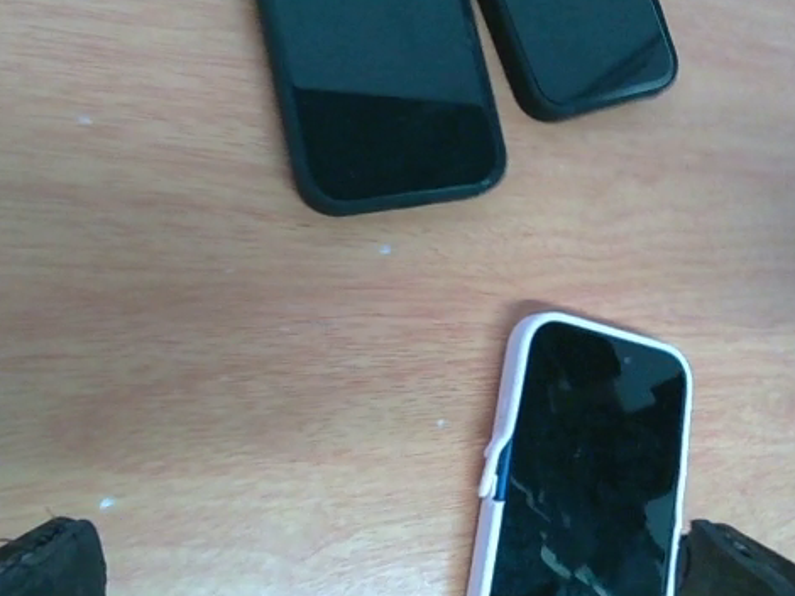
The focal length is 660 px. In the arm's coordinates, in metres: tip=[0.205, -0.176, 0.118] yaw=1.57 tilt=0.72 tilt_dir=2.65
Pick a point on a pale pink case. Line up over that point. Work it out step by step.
Pale pink case: pixel (484, 552)
Spot straight below the gripper: (247, 493)
Offset right in the image ≈ 0.076 m
Offset up in the image ≈ -0.020 m
Image right, in the arm's axes = (cos(yaw), sin(yaw)) = (cos(1.57), sin(1.57)) = (0.001, 1.000)
Image up, in the arm's axes = (-sin(yaw), cos(yaw)) = (-1.000, 0.001)
Move = offset right × image right + offset up × image up = 0.076 × (0.001, 1.000) + (-0.020) × (-1.000, 0.001) = (0.020, 0.076) m
New position = tip + move = (0.205, -0.176) + (0.020, 0.076) = (0.225, -0.100) m
Length of the move = √(0.020² + 0.076²) = 0.079 m
Lined up before moving (within 0.02 m)? 0.079 ≥ 0.02, so no
